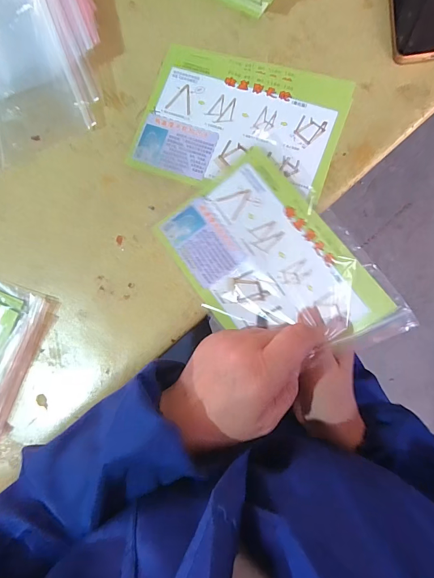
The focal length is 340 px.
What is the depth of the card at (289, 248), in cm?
31.8
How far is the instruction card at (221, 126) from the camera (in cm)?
36.1
